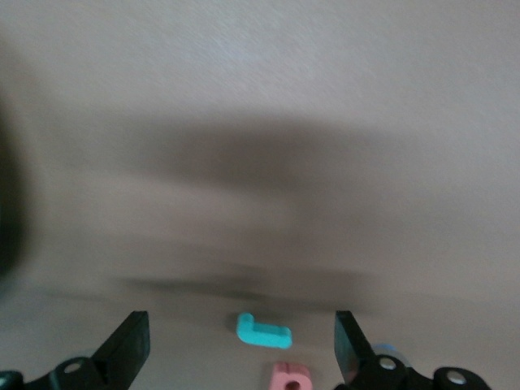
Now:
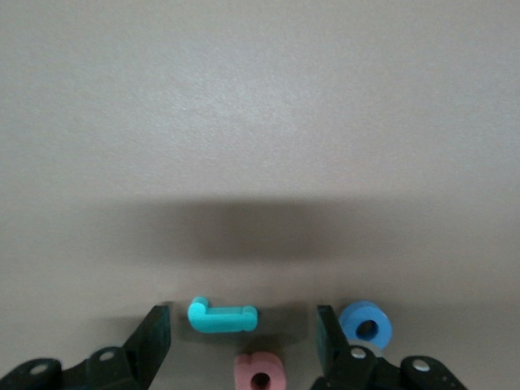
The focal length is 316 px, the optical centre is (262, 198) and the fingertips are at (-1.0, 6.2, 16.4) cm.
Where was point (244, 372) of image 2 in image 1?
[280, 379]
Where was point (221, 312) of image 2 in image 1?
[264, 329]
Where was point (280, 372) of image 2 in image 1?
[309, 382]
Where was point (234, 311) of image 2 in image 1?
[274, 330]
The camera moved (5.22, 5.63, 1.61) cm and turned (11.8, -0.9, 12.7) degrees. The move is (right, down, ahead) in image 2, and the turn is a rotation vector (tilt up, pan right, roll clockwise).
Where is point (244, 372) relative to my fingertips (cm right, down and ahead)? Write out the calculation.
Match in image 1: (280, 379)
Lens distortion: small
Without the rotation = (280, 379) rotated by (-11.8, 0.9, -12.7) degrees = (342, 468)
Disparity in x = 342 - 244 = 98 px
Pixels from centre = 342 - 262 = 80 px
Depth = (focal length × move right - pixels from centre × move ahead) / disparity = (316 × 5.22 - 80 × 1.61) / 98 = (1649.52 - 128.8) / 98 = 1520.72 / 98 = 15.5 cm
Right of the camera = (x - centre x) × depth / focal length = (244 - 262) × 15.5 / 316 = -0.9 cm
Down from the camera = (y - centre y) × depth / focal length = (372 - 198) × 15.5 / 316 = 8.5 cm
Offset = (right, down, depth) - fingertips = (-0.9, 8.5, 15.5) - (-1.0, 6.2, 16.4) = (0.1, 2.3, -0.9) cm
Between the fingers? no
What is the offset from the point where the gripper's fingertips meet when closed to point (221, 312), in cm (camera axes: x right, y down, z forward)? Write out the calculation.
Match in image 1: (264, 329)
Lens distortion: small
Without the rotation = (264, 329) rotated by (-11.8, 0.9, -12.7) degrees = (309, 408)
Disparity in y = 408 - 312 = 96 px
Pixels from centre = 408 - 198 = 210 px
Depth = (focal length × move down - pixels from centre × move ahead) / disparity = (316 × 5.63 - 210 × 1.61) / 96 = (1779.08 - 338.1) / 96 = 1440.98 / 96 = 15.0 cm
Right of the camera = (x - centre x) × depth / focal length = (221 - 262) × 15.0 / 316 = -1.9 cm
Down from the camera = (y - centre y) × depth / focal length = (312 - 198) × 15.0 / 316 = 5.4 cm
Offset = (right, down, depth) - fingertips = (-1.9, 5.4, 15.0) - (-1.0, 6.2, 16.4) = (-0.9, -0.8, -1.4) cm
Between the fingers? yes
